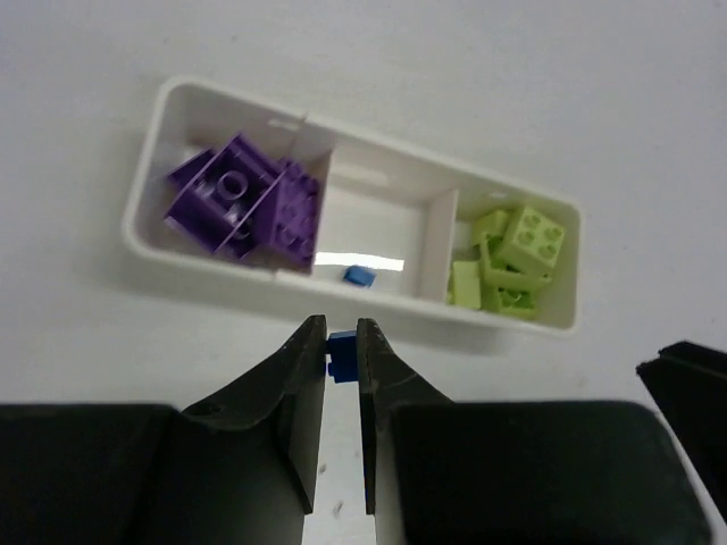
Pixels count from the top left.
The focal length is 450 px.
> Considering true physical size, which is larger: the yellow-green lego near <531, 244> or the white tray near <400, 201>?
The white tray.
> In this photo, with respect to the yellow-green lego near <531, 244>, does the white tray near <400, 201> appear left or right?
Left.
